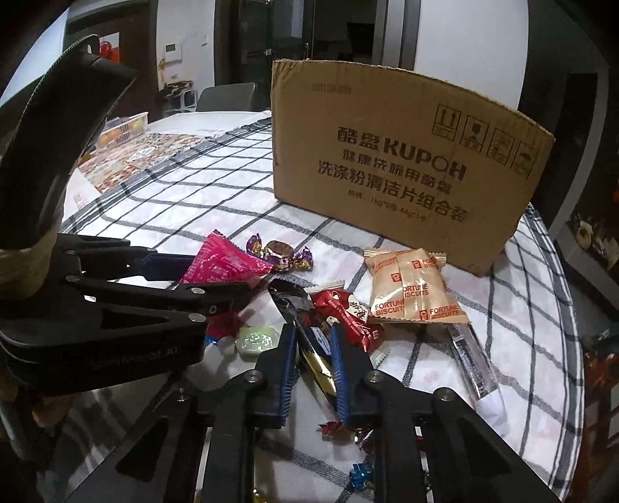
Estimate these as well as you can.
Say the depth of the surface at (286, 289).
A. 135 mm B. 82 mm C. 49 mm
A

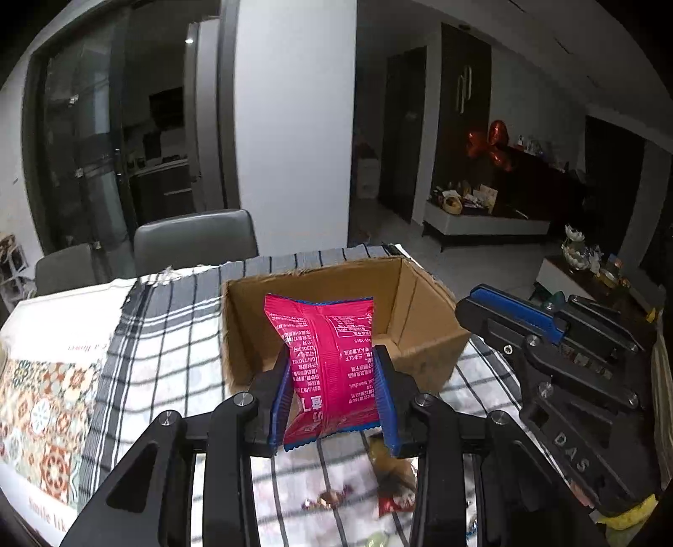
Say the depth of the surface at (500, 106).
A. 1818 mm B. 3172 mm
A

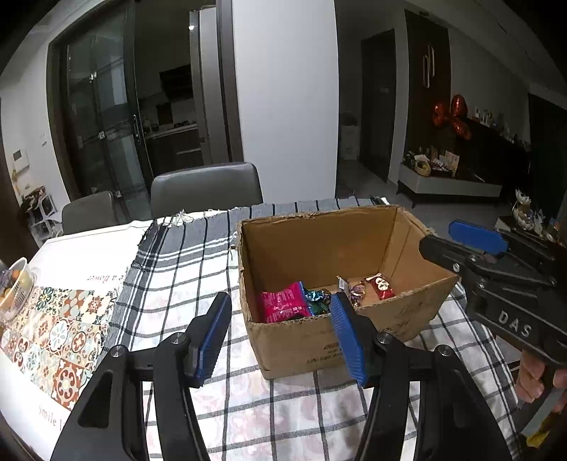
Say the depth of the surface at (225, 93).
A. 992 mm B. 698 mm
A

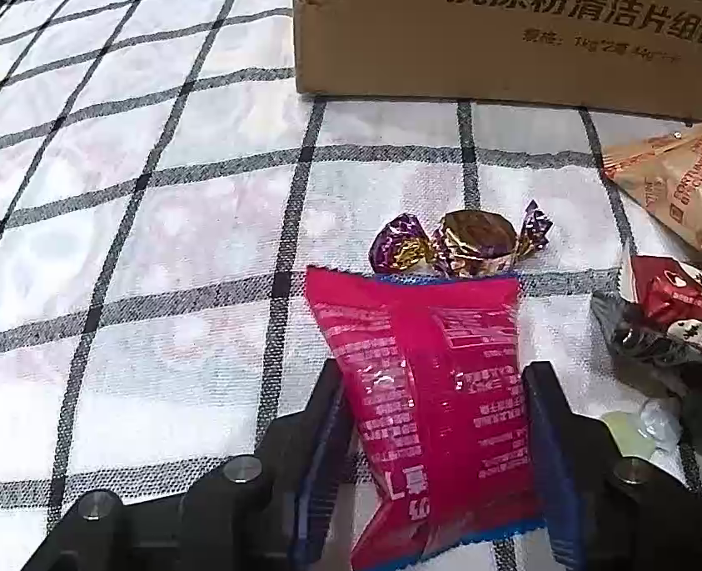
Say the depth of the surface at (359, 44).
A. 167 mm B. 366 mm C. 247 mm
A

